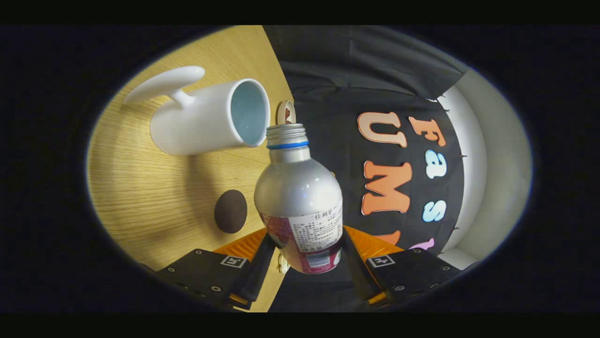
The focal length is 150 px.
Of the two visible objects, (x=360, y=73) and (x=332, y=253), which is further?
(x=360, y=73)

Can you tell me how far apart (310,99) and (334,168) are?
20.23 inches

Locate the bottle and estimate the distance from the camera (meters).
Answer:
(300, 197), 0.094 meters

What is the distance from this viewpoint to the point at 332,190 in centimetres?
10.5

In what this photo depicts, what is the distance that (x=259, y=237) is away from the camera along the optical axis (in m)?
0.12

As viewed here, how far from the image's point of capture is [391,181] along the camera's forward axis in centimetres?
77.0

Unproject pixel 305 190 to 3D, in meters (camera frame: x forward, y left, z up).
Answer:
(0.095, -0.001, -0.011)

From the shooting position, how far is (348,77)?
707 millimetres

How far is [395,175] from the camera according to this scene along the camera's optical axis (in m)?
0.77

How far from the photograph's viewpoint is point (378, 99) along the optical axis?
79.0 cm

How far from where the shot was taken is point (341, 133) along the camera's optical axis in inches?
32.94

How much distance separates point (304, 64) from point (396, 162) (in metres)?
0.82

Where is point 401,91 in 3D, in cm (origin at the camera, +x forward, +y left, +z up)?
(74.1, -65.7, 65.3)

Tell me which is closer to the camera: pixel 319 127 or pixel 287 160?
pixel 287 160

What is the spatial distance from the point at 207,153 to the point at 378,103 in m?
1.00

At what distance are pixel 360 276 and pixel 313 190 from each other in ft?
0.24

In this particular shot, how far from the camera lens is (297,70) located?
2.181 feet
